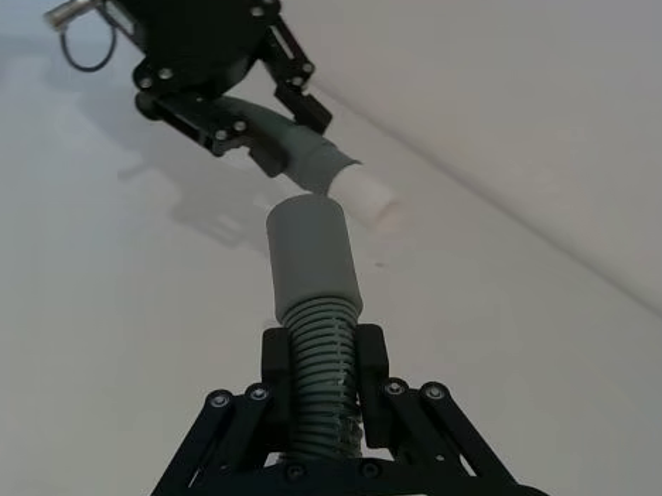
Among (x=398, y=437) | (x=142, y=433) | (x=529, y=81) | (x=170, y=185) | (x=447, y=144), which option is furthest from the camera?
(x=447, y=144)

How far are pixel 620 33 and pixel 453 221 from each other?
0.187 metres

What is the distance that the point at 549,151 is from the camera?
0.493 m

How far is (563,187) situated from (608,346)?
151mm

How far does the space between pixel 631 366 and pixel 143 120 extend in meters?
0.424

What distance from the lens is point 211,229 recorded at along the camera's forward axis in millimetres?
392

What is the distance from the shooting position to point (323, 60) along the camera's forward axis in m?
0.636

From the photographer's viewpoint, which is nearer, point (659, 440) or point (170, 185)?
point (659, 440)

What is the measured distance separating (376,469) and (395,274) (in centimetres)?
30.0

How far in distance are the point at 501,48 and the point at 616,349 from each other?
0.262m

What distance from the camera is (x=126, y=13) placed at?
0.818 feet

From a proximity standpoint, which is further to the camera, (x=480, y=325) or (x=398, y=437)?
(x=480, y=325)

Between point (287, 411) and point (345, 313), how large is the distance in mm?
34

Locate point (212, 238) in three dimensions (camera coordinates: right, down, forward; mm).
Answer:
(-83, -7, 386)

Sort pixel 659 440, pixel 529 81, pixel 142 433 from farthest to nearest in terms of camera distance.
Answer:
pixel 529 81
pixel 659 440
pixel 142 433

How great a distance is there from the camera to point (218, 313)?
0.336 metres

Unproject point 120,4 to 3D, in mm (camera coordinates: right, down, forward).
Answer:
(-98, -113, 248)

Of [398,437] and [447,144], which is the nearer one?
[398,437]

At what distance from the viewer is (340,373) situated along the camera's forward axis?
15.6 centimetres

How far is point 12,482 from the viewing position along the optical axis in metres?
0.231

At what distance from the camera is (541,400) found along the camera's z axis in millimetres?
356

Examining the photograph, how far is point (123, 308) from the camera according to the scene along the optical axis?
0.319 meters

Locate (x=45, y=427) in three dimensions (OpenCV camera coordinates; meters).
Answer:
(-0.133, 0.084, 0.254)
